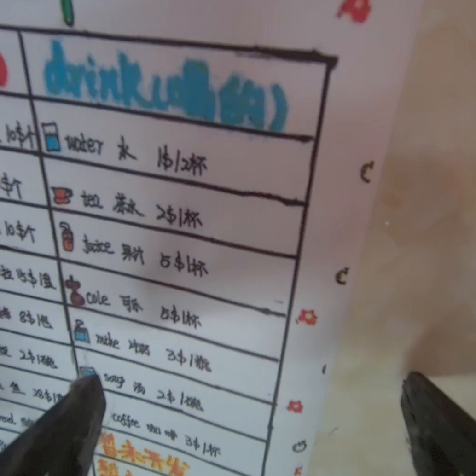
(1) What lateral offset separates the paper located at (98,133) from the gripper's fingertips?
Solution: 1.7 in left
(2) I want to know how far the paper is from the camera.
Solution: 3.5 in
(3) Compute the up-down displacement of the paper from the gripper's pointing axis in the end effector's frame.
Solution: 2.7 in up
